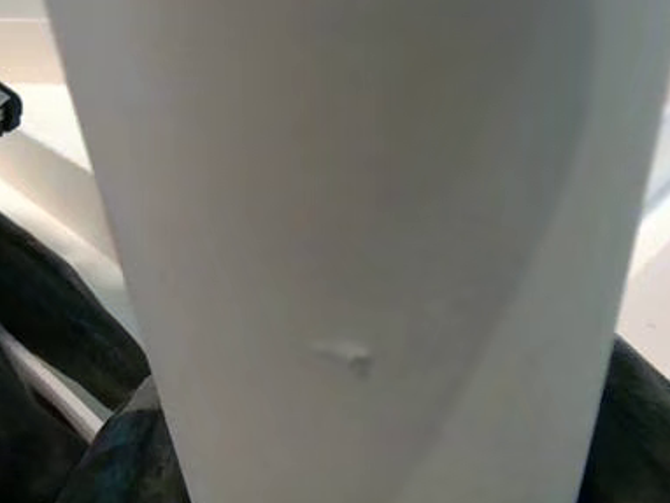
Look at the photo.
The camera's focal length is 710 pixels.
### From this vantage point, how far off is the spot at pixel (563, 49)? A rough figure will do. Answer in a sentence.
The spot at pixel (563, 49) has a depth from the camera of 5cm.

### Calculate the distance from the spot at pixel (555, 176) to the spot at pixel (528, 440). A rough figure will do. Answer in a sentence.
Measured in 3D, the distance from the spot at pixel (555, 176) to the spot at pixel (528, 440) is 2cm.

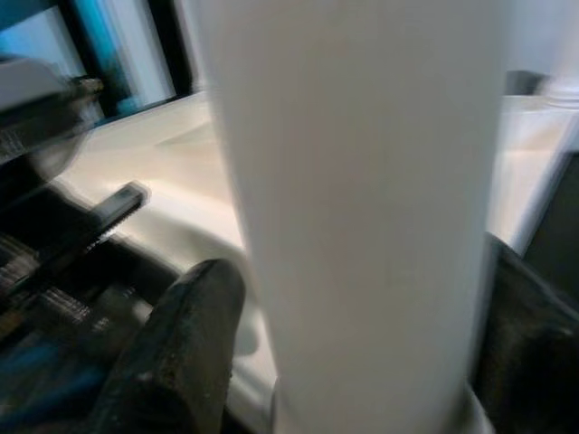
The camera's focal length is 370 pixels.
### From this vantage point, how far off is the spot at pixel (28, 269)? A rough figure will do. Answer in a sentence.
The spot at pixel (28, 269) has a depth from the camera of 11cm.

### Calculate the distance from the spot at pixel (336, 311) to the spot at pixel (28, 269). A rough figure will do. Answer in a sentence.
Measured in 3D, the distance from the spot at pixel (336, 311) to the spot at pixel (28, 269) is 10cm.

